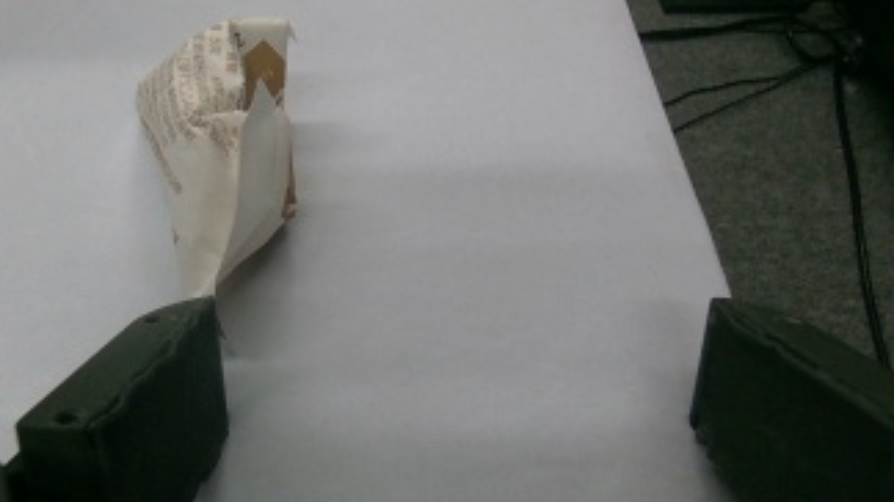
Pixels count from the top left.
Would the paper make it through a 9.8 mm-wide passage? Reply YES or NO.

NO

